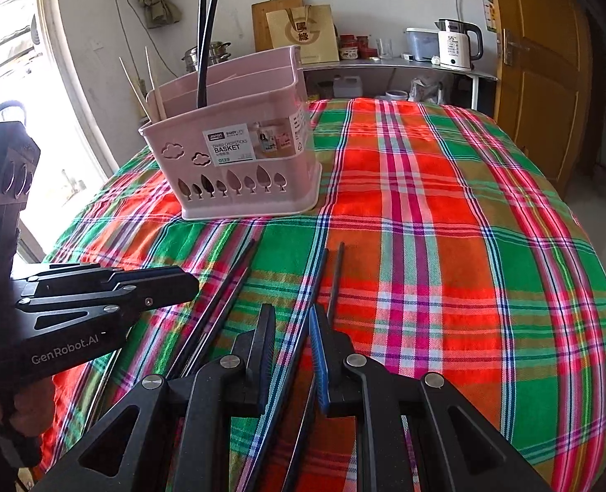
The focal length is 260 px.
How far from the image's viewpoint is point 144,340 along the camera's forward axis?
0.505 feet

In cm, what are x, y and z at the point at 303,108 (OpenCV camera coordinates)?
(0.2, -11.7, 19.4)

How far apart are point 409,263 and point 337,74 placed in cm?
137.2

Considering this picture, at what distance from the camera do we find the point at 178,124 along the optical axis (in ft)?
0.56

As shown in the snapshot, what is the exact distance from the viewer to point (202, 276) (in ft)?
0.61

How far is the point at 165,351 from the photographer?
0.479 feet

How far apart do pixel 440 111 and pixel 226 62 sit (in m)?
0.37

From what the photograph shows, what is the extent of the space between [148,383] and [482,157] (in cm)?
37.1

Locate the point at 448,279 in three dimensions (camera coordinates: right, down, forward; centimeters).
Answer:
(9.7, 2.2, 14.9)

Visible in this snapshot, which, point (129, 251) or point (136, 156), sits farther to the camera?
point (136, 156)

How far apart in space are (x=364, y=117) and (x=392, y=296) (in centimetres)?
33.2

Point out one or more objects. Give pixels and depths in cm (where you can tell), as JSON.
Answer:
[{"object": "pink divided chopstick basket", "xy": [245, 164], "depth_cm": 19.8}, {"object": "plaid cloth", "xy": [457, 239], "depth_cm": 16.9}, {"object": "paper bag", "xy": [307, 32], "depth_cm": 88.9}, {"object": "kettle", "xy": [455, 44]}]

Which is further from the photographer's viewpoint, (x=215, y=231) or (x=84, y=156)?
(x=84, y=156)

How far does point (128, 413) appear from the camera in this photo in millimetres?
47

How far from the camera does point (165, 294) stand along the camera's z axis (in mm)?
132

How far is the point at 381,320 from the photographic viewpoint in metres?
0.14

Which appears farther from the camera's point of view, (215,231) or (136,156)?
(136,156)

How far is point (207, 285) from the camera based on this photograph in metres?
0.18
